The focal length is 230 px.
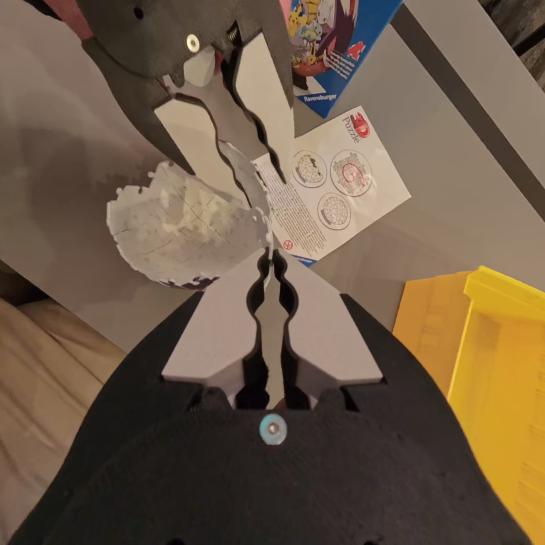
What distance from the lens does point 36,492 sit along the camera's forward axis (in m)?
0.24

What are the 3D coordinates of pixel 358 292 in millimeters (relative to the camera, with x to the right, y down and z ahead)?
(115, 27, 308)

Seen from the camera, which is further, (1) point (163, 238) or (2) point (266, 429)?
(1) point (163, 238)

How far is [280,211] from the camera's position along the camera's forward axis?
288 mm

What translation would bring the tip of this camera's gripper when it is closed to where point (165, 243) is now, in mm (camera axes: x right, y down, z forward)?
(-105, -13, 70)

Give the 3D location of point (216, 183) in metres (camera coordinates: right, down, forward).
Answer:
(-0.040, -0.064, 0.164)

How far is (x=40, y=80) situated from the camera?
234 mm

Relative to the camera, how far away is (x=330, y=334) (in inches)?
3.02

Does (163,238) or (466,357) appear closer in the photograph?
(163,238)

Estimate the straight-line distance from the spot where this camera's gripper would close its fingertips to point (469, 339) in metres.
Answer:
0.37

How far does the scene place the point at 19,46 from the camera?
231 mm

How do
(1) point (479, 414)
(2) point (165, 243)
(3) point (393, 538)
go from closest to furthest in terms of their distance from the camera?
(3) point (393, 538) → (2) point (165, 243) → (1) point (479, 414)

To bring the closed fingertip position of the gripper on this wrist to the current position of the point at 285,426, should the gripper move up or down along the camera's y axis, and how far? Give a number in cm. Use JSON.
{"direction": "down", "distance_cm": 4.9}

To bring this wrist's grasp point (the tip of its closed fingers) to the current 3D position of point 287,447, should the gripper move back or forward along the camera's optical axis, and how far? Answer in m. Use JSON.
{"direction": "back", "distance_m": 0.106}

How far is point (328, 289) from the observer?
0.10 meters

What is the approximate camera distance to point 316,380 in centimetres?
6.8

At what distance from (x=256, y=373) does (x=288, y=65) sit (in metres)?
0.17

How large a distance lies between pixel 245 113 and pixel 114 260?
0.23 meters

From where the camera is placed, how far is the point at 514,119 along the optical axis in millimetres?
393

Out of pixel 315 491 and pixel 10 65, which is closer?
pixel 315 491

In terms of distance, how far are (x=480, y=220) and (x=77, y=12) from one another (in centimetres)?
49.9

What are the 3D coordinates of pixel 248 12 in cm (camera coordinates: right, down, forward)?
(-1.2, -13.0, 11.4)

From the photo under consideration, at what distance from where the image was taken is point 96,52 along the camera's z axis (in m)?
0.10

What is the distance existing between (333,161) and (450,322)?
236 millimetres

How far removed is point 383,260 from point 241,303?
0.936ft

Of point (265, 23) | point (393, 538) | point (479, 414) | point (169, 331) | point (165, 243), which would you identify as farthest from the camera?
point (479, 414)

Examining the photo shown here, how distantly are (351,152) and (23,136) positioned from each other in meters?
0.37
